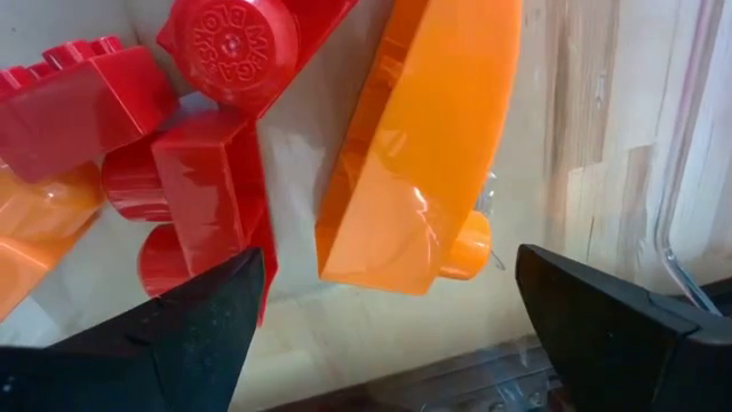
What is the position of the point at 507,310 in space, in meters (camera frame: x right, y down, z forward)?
(0.073, 0.054, 0.190)

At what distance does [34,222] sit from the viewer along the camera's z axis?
0.331 feet

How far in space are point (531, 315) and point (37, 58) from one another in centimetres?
15.8

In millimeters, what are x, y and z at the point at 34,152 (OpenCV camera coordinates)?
(-80, -13, 90)

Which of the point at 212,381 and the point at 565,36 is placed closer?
the point at 212,381

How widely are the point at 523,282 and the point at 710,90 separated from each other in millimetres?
121

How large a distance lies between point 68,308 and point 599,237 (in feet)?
0.772

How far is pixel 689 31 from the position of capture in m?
0.133

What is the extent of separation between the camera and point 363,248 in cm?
11.4

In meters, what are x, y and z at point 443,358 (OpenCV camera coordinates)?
(0.042, 0.083, 0.200)

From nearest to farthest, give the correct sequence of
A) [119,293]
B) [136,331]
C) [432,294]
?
[136,331] < [119,293] < [432,294]

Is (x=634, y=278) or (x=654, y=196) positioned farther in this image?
(x=634, y=278)

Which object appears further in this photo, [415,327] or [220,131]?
[415,327]

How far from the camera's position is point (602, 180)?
0.159 meters

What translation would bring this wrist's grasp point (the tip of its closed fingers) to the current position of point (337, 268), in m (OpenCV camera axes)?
(-0.019, 0.001, 0.008)

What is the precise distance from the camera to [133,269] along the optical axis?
14.7 cm

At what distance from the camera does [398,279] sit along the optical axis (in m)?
0.122

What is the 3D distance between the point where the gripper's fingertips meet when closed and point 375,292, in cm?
6.6

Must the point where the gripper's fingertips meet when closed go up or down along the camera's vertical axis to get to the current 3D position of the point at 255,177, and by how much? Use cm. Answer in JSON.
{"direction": "up", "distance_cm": 2.7}

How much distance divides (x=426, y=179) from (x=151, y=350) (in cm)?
7.3

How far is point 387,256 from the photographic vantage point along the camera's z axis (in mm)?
116

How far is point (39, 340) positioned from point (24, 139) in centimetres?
11.4

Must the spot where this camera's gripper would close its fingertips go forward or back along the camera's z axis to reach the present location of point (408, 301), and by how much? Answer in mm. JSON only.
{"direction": "forward", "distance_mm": 68}

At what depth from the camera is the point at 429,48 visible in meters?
0.086

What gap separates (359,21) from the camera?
0.116 m

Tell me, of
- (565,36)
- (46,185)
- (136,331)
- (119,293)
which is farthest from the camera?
(119,293)

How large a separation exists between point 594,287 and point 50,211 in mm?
137
